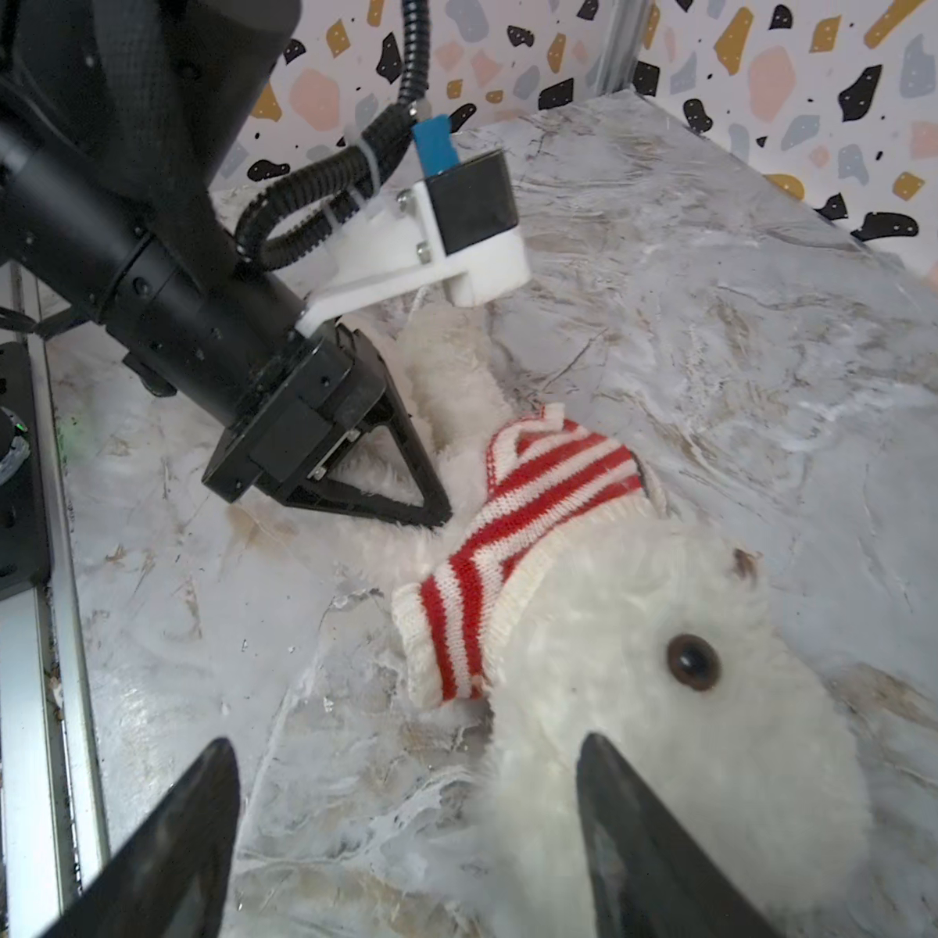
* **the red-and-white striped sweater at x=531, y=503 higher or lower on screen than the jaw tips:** Higher
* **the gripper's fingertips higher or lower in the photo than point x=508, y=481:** Lower
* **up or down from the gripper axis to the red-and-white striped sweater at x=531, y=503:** Down
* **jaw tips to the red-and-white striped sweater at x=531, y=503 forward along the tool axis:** 0.128 meters
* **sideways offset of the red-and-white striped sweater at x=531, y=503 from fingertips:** Right by 0.054 meters
